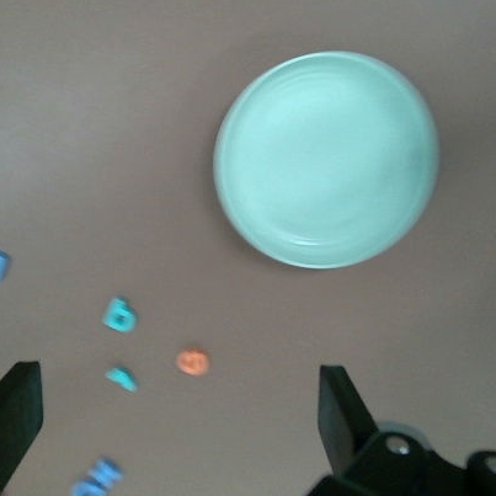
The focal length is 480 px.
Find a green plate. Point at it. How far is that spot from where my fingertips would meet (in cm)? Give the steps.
Where the fingertips would meet: at (184, 376), depth ~ 16.4 cm
Green plate: at (326, 158), depth ~ 45.0 cm
Forward = object depth - fingertip depth = 45.0 - 16.4 = 28.6 cm
Right of the fingertips ~ 11.5 cm
Down from the fingertips ~ -10.2 cm
Total distance = sqrt(forward**2 + right**2 + down**2) = sqrt(28.6**2 + 11.5**2 + (-10.2)**2) = 32.5 cm
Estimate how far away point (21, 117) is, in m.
0.45
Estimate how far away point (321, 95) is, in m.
0.44
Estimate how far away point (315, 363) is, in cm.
50.1
